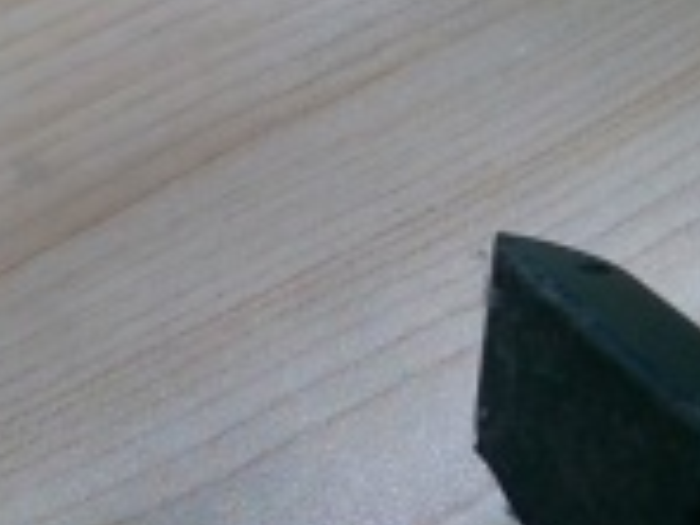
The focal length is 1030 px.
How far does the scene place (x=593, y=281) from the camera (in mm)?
97

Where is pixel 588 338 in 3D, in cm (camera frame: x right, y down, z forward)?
(1.8, 0.6, 8.8)

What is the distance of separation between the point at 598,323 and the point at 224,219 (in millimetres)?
85

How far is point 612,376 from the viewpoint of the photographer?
0.085 meters

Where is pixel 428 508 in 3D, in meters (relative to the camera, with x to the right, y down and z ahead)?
(0.009, 0.032, 0.141)

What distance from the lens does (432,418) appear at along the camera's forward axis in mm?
147

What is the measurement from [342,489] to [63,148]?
7.4 cm

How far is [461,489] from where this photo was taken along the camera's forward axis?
0.142 meters

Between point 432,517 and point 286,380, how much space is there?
0.027 m

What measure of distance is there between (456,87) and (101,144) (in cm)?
6.0

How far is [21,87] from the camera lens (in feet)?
0.578

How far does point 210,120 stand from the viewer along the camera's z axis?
173 mm

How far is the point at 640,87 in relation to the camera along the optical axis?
18.1 cm

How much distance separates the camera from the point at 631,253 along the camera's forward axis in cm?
16.4

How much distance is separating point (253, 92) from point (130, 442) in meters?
0.066

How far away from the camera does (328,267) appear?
160 mm

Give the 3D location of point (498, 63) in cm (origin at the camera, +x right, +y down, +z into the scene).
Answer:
(2.4, -3.4, 18.2)
